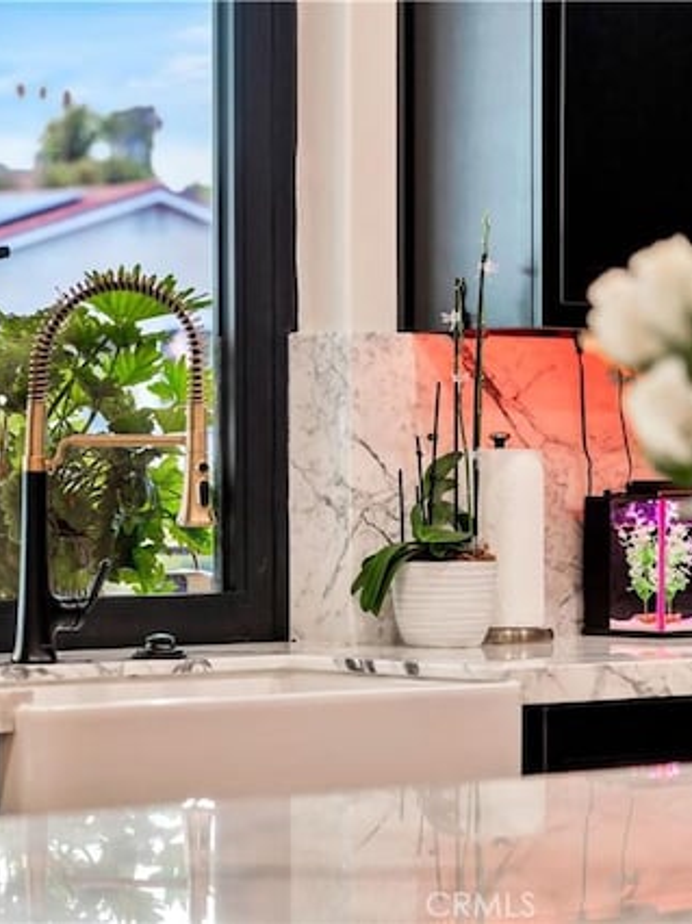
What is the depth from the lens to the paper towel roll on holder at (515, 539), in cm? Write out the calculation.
Opposite edges: (504, 434), (516, 644)
True span across the line of sight: about 37.1 cm
Span in pixels = sqrt((516 - 504)^2 + (644 - 434)^2) = 210 px
Focal length: about 1970 px
Distance from the camera = focal length * true span / span in pixels = 1970 * 37.1 / 210 = 348.0 cm
